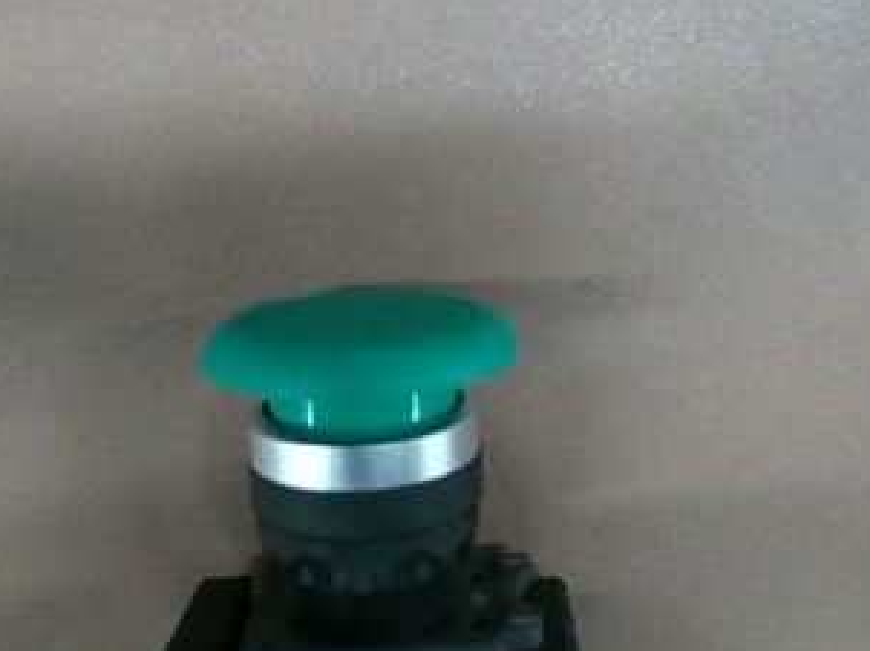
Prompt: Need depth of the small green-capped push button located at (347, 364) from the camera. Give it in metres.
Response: 0.129

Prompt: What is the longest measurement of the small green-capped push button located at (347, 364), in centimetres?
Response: 3.6

